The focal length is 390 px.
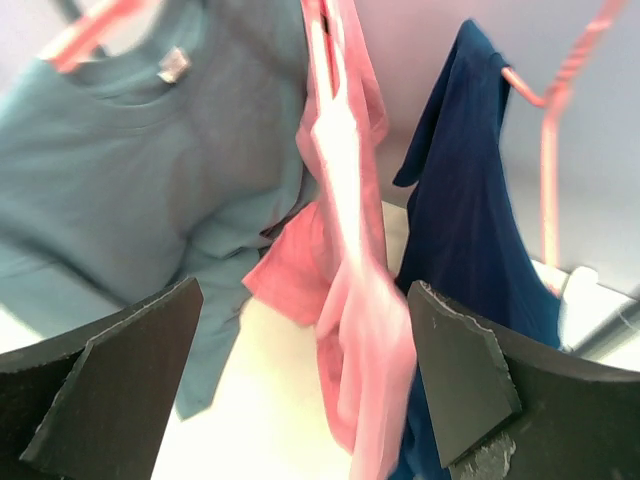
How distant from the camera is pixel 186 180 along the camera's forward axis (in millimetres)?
449

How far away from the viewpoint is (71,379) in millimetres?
73

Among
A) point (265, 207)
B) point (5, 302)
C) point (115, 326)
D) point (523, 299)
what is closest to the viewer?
point (115, 326)

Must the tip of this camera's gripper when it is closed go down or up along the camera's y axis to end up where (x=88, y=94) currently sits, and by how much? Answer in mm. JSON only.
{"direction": "up", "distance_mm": 135}

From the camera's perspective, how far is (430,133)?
0.431 m

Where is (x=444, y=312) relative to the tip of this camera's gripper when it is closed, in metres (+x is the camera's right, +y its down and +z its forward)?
(0.041, 0.002, -0.040)

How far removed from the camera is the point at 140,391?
10.1 cm

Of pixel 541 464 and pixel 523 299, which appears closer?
pixel 541 464

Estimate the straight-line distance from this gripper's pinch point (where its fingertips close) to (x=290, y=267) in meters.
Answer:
0.461

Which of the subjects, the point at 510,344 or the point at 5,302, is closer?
the point at 510,344

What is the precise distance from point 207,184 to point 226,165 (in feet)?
0.111

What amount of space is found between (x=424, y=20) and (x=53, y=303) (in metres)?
0.460

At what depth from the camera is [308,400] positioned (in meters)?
0.518

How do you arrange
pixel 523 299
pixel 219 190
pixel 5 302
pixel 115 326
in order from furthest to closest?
1. pixel 219 190
2. pixel 5 302
3. pixel 523 299
4. pixel 115 326

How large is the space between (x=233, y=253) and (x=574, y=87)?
1.562ft

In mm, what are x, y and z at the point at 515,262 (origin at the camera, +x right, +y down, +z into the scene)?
(102, 9, 204)

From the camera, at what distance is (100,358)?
0.272 feet

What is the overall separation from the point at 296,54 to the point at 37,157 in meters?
0.313

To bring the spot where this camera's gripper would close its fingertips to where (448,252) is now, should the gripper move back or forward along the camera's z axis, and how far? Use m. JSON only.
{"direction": "forward", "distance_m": 0.193}

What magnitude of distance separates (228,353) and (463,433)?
1.654ft

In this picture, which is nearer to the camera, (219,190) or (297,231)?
(219,190)

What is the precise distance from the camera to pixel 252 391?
1.744 ft

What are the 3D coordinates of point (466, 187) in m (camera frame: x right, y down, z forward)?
(0.113, -0.045, 0.301)

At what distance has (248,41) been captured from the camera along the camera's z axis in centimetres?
41.8

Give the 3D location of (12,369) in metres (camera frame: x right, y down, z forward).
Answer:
(-0.050, 0.020, 0.063)

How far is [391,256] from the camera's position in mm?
617

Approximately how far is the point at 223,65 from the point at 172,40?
6.7cm
